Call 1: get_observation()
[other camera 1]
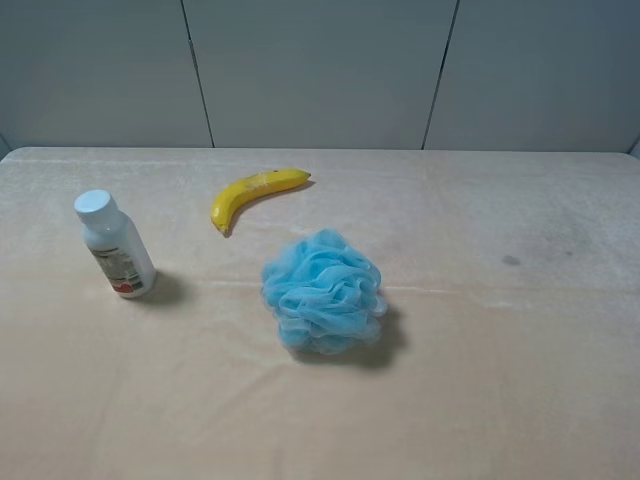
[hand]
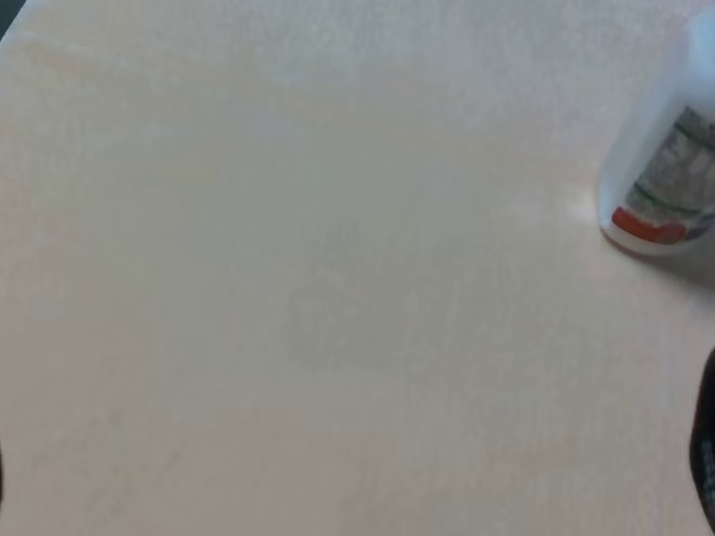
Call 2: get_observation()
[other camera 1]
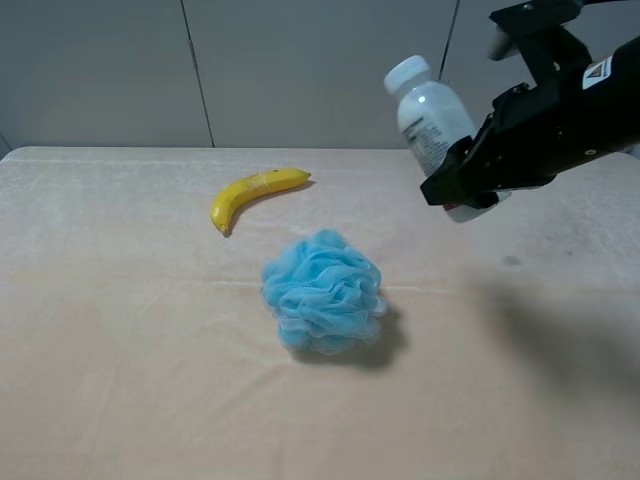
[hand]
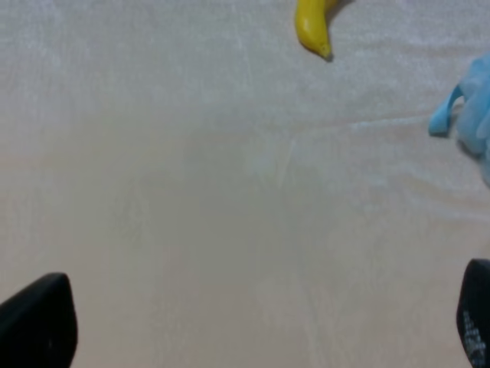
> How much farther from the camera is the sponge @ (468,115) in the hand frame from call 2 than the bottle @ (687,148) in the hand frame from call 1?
3.0 in.
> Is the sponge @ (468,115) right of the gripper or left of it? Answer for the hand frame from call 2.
Right.
